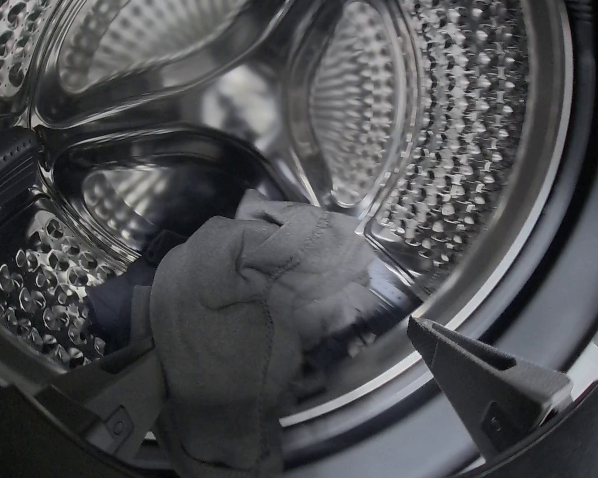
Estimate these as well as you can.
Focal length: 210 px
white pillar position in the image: White pillar not found
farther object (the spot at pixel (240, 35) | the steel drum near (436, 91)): The steel drum near (436, 91)
